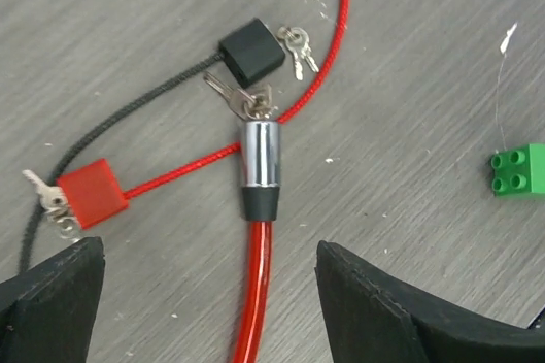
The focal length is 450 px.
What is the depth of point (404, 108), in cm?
30.8
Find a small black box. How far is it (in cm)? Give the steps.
Pixel: (250, 50)
Edges: (228, 68), (275, 37)
Size in the image = √((275 − 228)² + (68 − 37)²) = 56 px
Real size ≈ 3.5 cm
Distance from the camera = focal length × real size / size in the image = 450 × 3.5 / 56 = 28.1 cm
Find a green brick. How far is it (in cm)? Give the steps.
Pixel: (539, 168)
Edges: (537, 143), (537, 196)
Size in the image = 196 − 143 = 53 px
Real size ≈ 3.4 cm
Distance from the camera = focal length × real size / size in the image = 450 × 3.4 / 53 = 28.9 cm
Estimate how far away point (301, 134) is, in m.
0.297
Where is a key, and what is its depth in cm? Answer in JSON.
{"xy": [54, 201], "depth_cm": 26.4}
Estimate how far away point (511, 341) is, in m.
0.062
